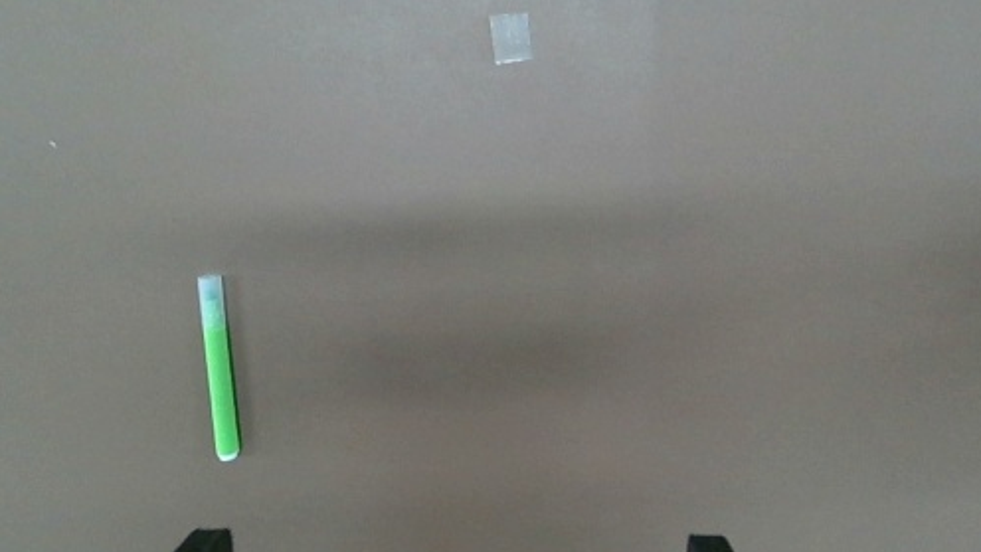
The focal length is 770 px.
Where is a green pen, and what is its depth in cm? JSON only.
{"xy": [212, 281], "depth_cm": 51.8}
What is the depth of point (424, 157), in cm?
50.6
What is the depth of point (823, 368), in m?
0.546
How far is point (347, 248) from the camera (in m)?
0.518
